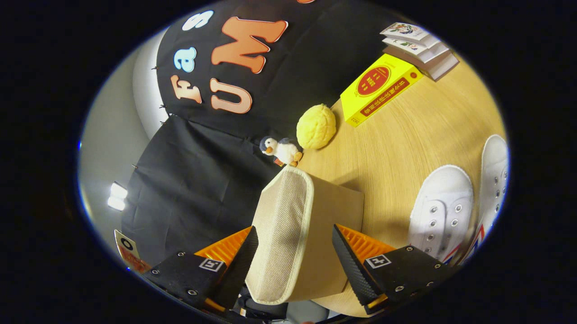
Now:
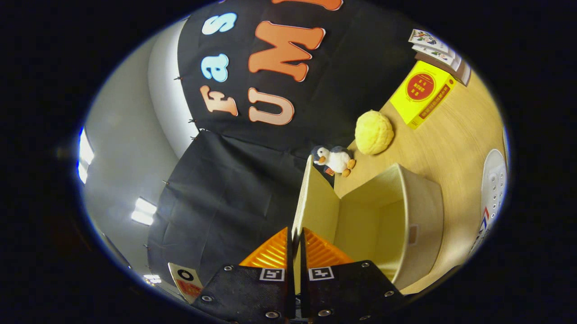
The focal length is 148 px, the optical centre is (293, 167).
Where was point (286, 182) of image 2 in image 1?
[243, 168]
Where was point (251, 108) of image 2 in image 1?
[213, 96]
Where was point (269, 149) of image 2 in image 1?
[230, 136]
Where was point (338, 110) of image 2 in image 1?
[294, 101]
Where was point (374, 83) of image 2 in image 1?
[333, 77]
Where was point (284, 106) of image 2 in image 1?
[242, 96]
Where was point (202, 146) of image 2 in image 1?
[170, 131]
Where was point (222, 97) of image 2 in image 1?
[189, 86]
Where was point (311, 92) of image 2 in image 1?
[268, 83]
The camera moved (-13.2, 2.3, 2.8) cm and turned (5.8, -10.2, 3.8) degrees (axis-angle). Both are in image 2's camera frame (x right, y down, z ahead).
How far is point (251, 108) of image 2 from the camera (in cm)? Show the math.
Match in image 1: (213, 96)
Lens distortion: too large to triangulate
Depth: about 84.8 cm
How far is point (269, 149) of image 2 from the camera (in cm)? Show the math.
Match in image 1: (230, 136)
Lens distortion: too large to triangulate
Depth: about 120.1 cm
